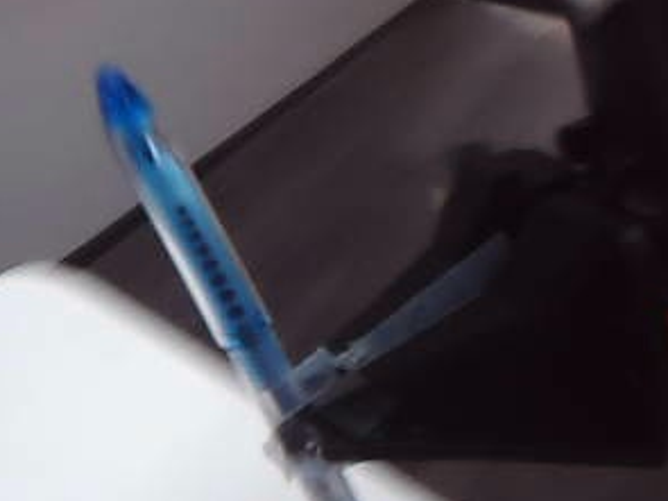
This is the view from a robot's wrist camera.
> Determine the distance from the pen at (x=209, y=259) to pixel (x=623, y=309).
[A] 0.171 m
[B] 0.086 m
[B]
> the pen at (x=209, y=259) further than 0.098 m from cam
[A] Yes
[B] No
[A]
> How far from the camera would you say pixel (x=510, y=180) is?
[A] 0.874 m
[B] 1.611 m
[C] 0.258 m
[D] 0.475 m
[C]
> Tell me by how much pixel (x=311, y=189) is farther from the camera than pixel (x=150, y=329).
[A] 1.584 m
[B] 3.418 m
[C] 7.377 m
[D] 0.734 m
[A]
> Could you estimate how far pixel (x=587, y=168) is from the camera?
[A] 0.476 m
[B] 0.253 m
[C] 0.895 m
[B]
> Work out how far pixel (x=578, y=438) is from the camera's viewpoint.
[A] 0.229 m
[B] 1.077 m
[C] 0.497 m
[A]
> Guess how far pixel (x=623, y=309) is from the lens.
[A] 0.125 m
[B] 0.218 m
[B]
